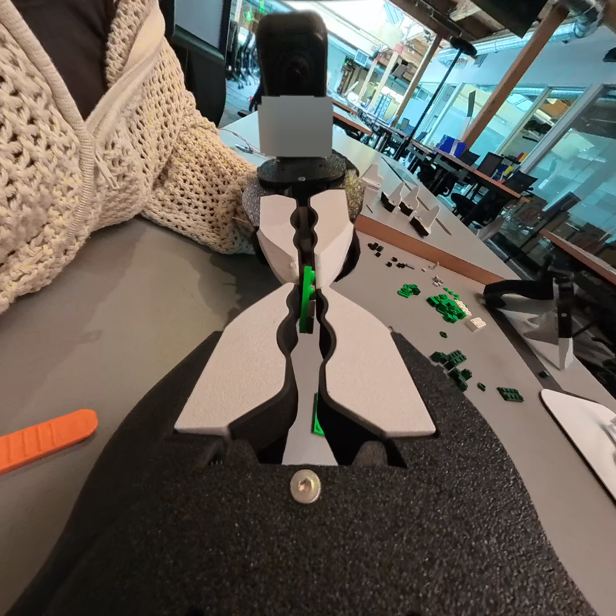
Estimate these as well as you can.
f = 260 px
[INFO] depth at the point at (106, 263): 0.2 metres
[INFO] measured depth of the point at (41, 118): 0.1 metres
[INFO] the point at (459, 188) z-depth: 4.1 metres
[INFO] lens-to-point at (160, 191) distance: 0.3 metres
